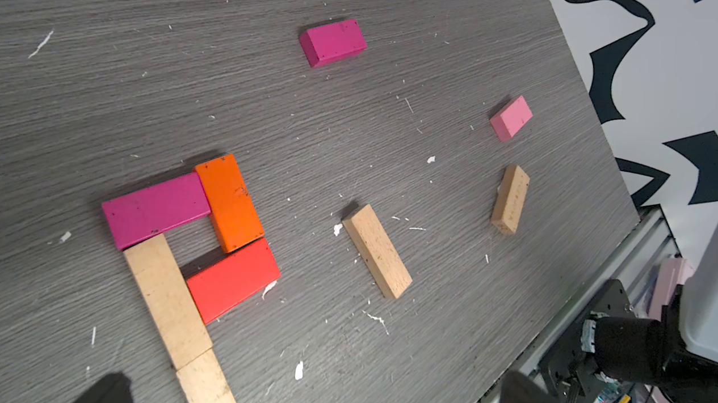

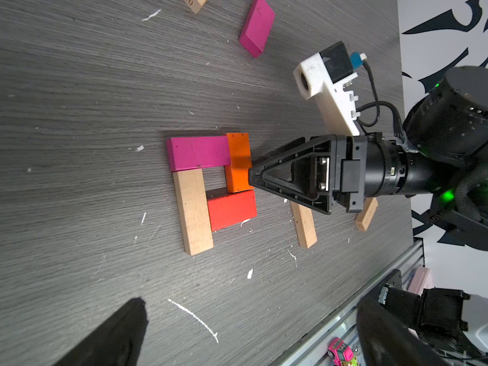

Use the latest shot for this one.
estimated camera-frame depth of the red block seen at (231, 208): 23.2 centimeters
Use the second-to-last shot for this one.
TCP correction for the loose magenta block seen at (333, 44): 2.5 centimeters right, 3.7 centimeters up
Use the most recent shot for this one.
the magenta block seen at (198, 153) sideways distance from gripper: 4.5 centimeters left
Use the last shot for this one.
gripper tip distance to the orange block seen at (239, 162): 16.3 centimeters
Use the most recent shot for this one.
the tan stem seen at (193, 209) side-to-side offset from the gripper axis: 4.9 centimeters left
